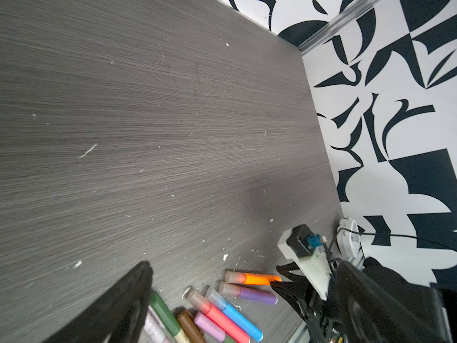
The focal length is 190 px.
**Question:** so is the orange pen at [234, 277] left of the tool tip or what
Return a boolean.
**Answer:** true

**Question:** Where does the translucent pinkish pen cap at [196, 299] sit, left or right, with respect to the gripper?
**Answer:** left

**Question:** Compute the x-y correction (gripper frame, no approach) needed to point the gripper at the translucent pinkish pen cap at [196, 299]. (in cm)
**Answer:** left by 6.2, then down by 18.8

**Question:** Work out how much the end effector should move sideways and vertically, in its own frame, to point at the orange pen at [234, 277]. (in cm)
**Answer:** left by 1.0, then down by 21.4

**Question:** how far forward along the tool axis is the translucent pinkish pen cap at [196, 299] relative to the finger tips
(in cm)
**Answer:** 9.8

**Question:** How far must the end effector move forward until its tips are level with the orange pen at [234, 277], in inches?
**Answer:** 5.7

